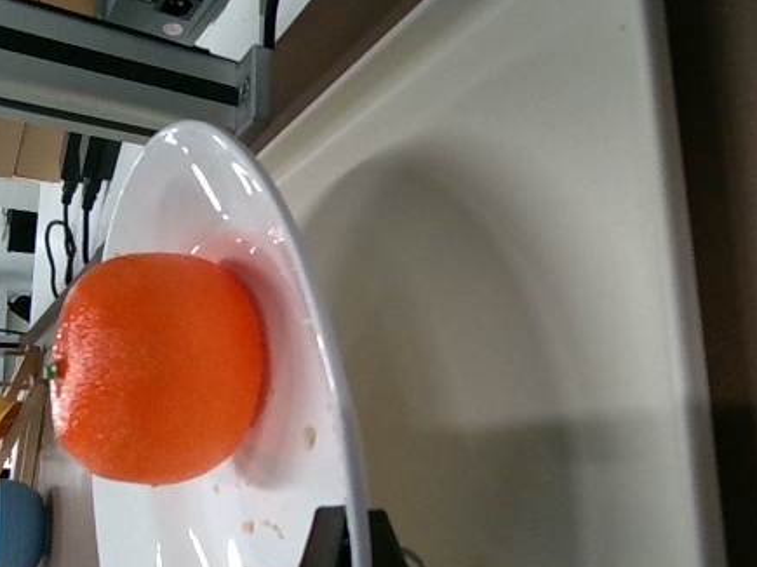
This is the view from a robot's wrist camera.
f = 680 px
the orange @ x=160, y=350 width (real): 6.0 centimetres
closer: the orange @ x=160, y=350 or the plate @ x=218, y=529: the orange
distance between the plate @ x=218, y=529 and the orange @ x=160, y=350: 8.8 centimetres
